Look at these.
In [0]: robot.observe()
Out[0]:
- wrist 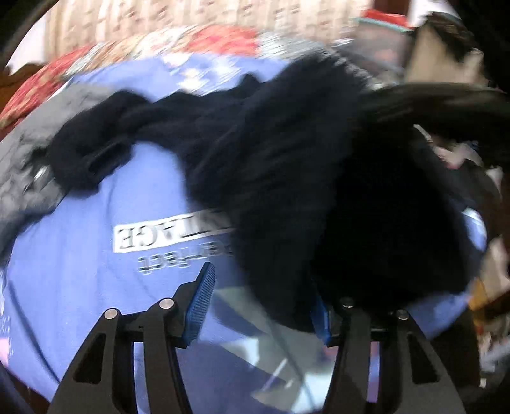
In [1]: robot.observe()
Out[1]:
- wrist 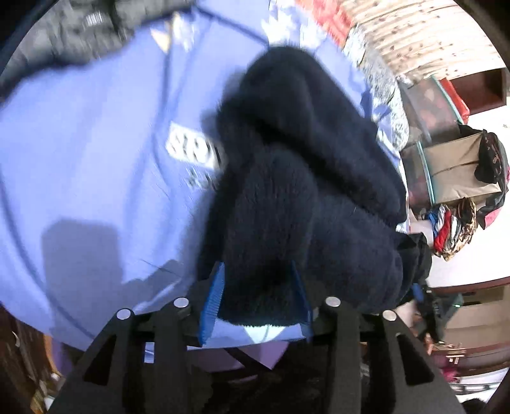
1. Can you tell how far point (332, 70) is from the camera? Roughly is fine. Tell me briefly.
It's about 44 cm away.
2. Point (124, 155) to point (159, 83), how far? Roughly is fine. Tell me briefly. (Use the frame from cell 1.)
Roughly 11 cm in a straight line.
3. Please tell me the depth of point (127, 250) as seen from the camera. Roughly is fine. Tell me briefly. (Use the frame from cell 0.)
I'd say 18 cm.
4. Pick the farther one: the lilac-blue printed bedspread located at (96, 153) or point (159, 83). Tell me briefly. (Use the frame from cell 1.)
Point (159, 83), I'd say.
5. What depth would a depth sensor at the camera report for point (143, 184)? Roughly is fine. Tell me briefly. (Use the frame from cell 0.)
About 24 cm.
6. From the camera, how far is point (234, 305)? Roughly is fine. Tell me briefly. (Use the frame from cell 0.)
Maybe 17 cm.
